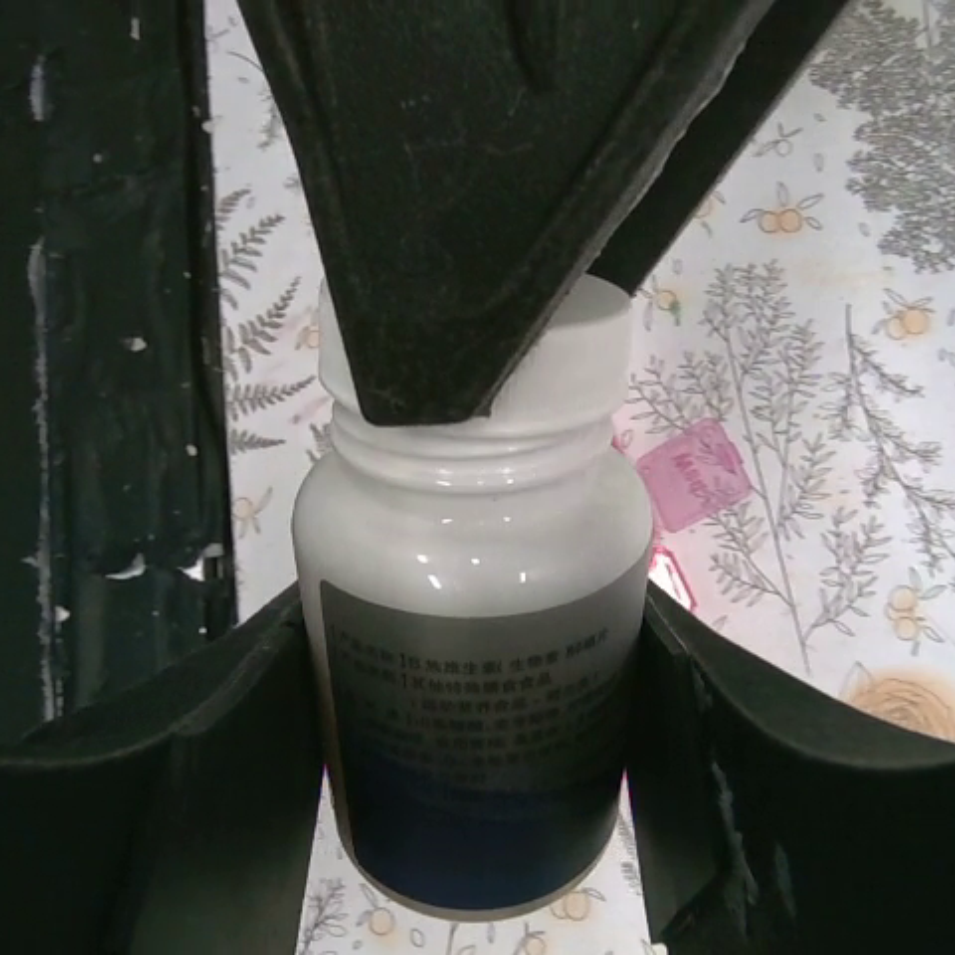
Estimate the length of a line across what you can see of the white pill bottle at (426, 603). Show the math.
Physical span ≈ 4.5 cm
Edges: (305, 610), (643, 592)
Span in pixels = √((643 - 305)² + (610 - 592)²) = 338 px
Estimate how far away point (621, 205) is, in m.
0.065
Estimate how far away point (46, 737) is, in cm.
7.4
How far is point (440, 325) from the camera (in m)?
0.073
